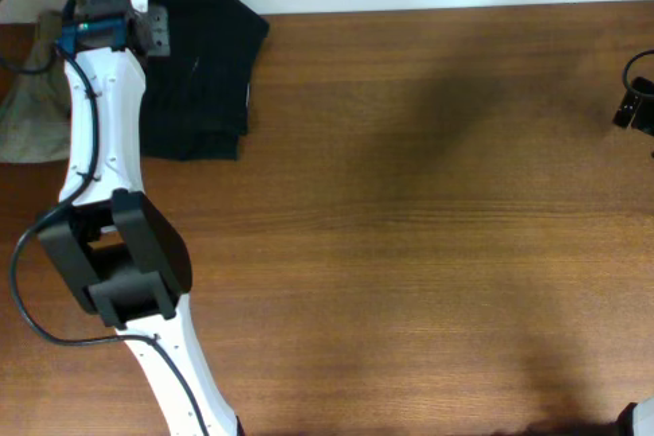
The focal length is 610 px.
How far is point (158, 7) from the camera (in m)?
0.80
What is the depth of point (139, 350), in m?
0.60
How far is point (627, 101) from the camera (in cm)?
81.2
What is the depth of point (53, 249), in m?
0.52
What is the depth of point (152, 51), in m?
0.81
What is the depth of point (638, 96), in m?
0.81
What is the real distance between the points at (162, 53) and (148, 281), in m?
0.38
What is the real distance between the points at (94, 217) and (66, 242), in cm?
3.5
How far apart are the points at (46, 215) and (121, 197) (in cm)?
6.4
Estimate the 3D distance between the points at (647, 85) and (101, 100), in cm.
65.1
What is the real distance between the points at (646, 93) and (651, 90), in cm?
1.3
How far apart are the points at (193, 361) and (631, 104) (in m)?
0.62
